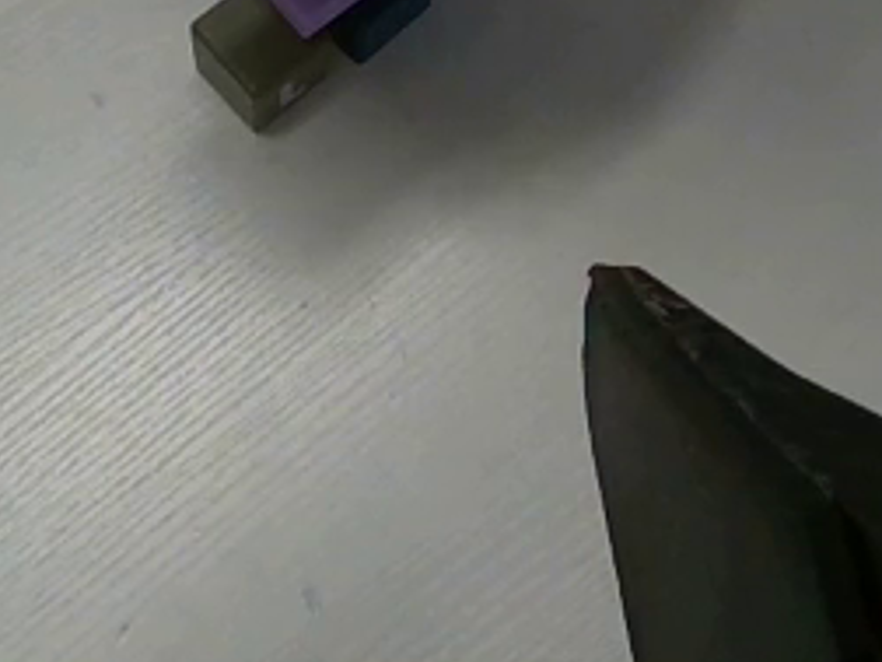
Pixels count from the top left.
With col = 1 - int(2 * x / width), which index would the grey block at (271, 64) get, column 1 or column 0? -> Column 1
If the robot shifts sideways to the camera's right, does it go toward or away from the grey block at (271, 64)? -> Away from
